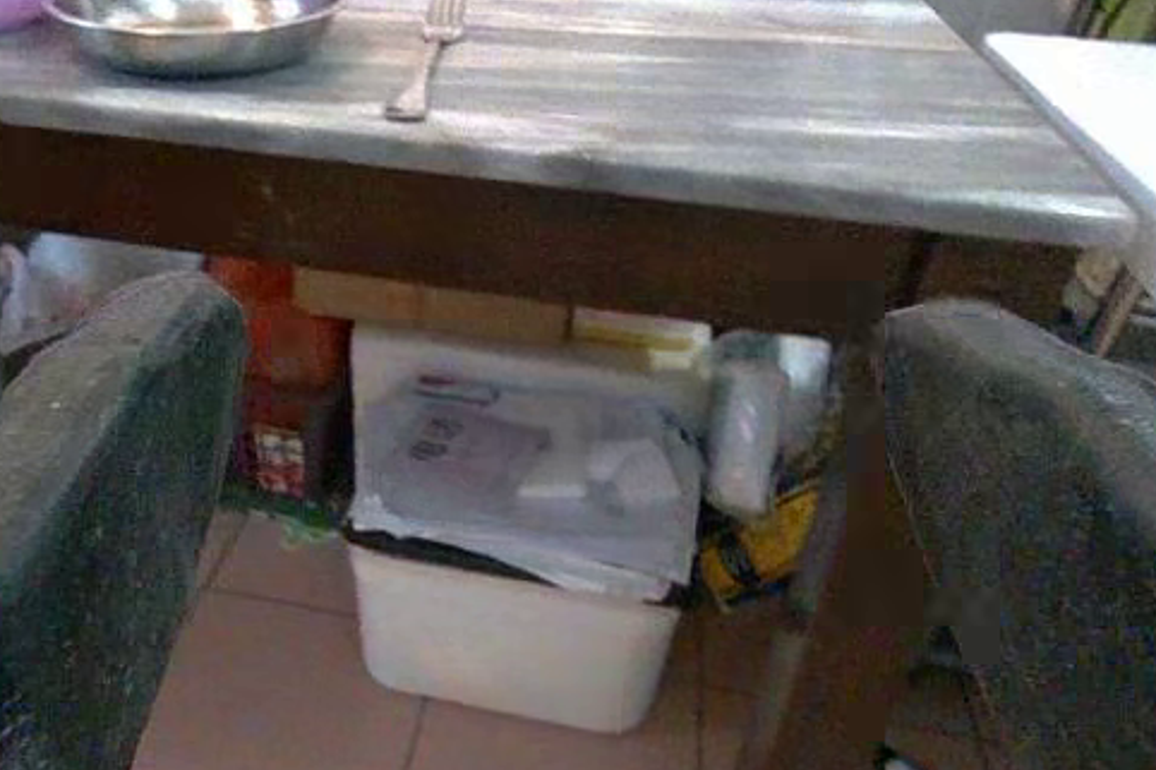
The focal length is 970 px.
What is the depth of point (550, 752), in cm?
95.6
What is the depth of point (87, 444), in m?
0.067
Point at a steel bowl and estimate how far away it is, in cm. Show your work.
Pixel: (214, 39)
Opposite edges: (66, 26), (335, 14)
Size in pixels = √((335 − 66)² + (26 − 14)²) = 269 px
Real size ≈ 13.0 cm
Depth = focal length × real size / size in pixels = 970 × 13.0 / 269 = 46.9 cm
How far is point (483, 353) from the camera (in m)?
1.037
